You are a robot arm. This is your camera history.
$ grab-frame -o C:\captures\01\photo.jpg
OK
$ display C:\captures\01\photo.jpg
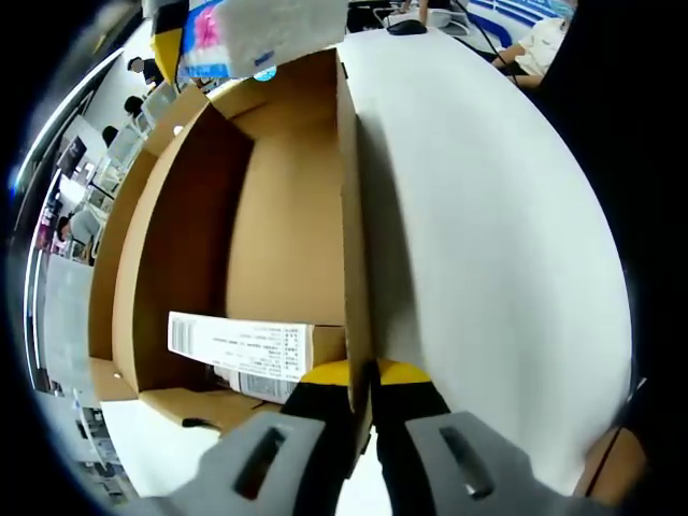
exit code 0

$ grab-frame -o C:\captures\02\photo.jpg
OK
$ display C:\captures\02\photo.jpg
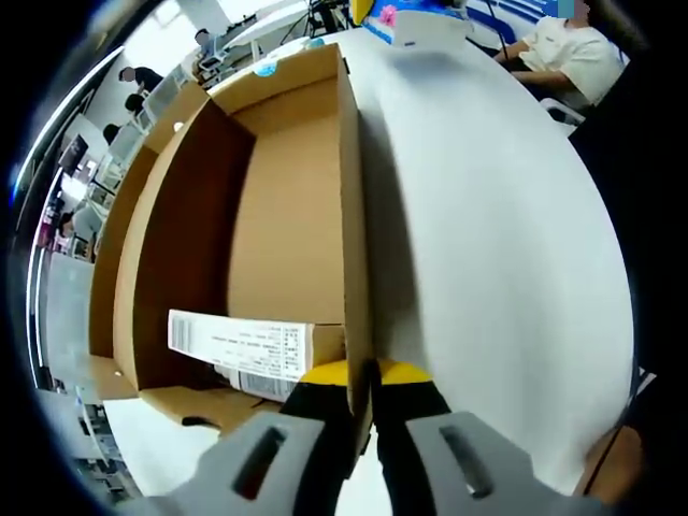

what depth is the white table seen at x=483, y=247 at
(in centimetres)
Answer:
15.3 cm.
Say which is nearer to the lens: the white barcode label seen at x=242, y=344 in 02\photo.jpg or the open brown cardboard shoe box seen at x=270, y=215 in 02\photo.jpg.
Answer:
The white barcode label.
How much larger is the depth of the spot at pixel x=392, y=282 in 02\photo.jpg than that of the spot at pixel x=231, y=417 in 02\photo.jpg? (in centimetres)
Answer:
7.4 cm.
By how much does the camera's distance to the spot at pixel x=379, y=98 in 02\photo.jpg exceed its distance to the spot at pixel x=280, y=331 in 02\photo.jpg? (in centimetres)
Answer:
12.9 cm.
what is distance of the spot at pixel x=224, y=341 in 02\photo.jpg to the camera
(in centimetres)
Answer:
10.2 cm.
